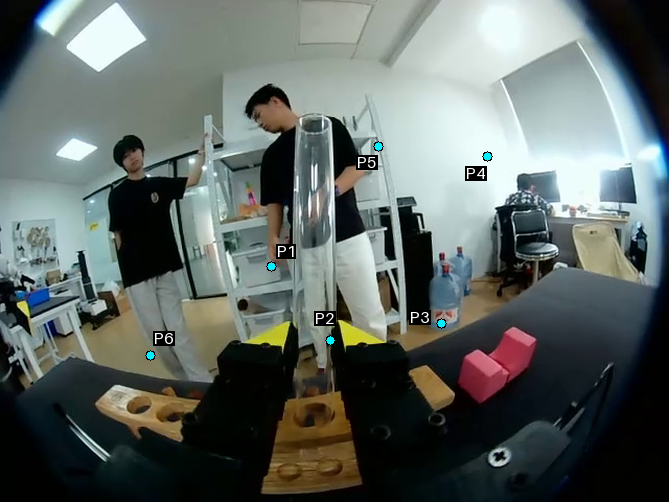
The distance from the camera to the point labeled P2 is 0.1 metres.
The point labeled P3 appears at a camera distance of 1.4 metres.
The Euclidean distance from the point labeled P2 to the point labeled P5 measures 1.4 metres.
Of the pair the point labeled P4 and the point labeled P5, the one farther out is the point labeled P4.
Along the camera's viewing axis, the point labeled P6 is 1.4 metres out.
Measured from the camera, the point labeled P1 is 1.3 metres away.
